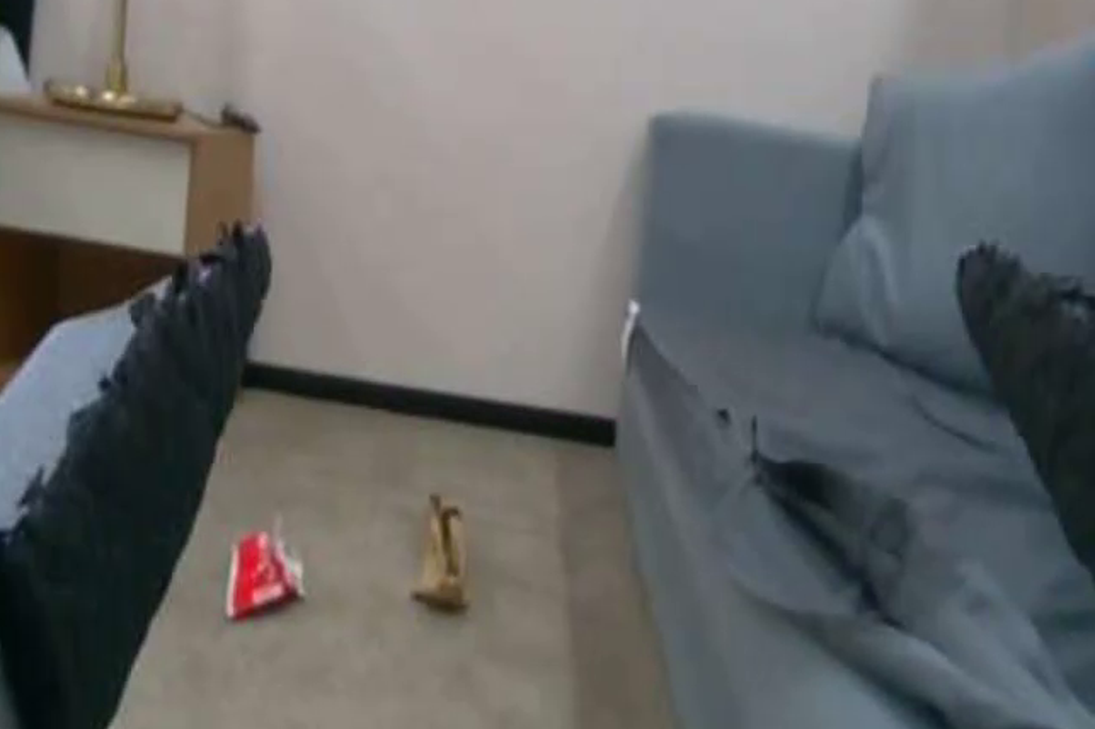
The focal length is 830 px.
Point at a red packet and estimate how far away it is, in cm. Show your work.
Pixel: (264, 571)
Endpoints: (229, 575), (302, 575)
Apparent span = 302 - 229 = 73 px
Real span ≈ 10.1 cm
Depth = focal length · real span / apparent span = 830 · 10.1 / 73 = 114.8 cm
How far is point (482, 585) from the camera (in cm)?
128.3
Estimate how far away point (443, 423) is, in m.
1.872
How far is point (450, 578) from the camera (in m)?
1.204
